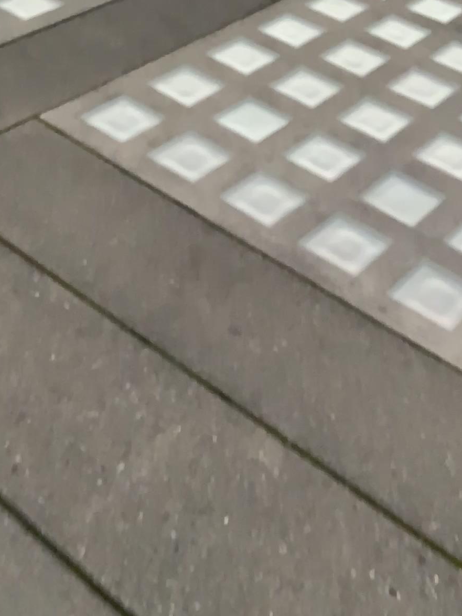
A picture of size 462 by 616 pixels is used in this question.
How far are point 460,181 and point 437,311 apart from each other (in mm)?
551

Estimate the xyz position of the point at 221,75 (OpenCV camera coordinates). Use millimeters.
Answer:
(-34, -753, 2705)

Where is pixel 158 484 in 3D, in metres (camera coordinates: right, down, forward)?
(-0.14, 0.33, 1.61)

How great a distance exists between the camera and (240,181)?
7.55ft

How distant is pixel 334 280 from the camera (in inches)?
79.1

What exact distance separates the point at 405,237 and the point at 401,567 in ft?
3.04

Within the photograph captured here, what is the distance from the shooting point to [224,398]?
5.80 ft

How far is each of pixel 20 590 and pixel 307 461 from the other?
0.56m

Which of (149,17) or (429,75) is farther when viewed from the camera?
(149,17)

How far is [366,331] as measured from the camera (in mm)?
1906

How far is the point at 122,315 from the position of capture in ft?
6.31

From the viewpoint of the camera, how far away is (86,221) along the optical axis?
2.14 meters

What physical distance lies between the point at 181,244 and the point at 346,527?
2.77ft

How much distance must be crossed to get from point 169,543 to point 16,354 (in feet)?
1.83

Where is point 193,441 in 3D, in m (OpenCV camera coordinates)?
(-0.07, 0.26, 1.69)

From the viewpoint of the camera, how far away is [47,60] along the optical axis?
270 centimetres

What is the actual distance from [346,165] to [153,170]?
1.78 ft

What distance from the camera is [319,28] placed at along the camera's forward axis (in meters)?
2.97

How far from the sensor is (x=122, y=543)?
1524 mm
